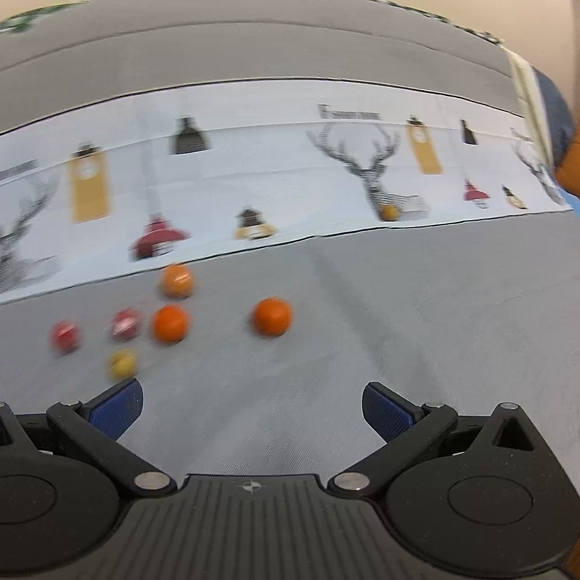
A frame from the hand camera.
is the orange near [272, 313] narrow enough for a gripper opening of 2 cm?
no
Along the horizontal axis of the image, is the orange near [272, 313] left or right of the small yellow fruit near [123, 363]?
right
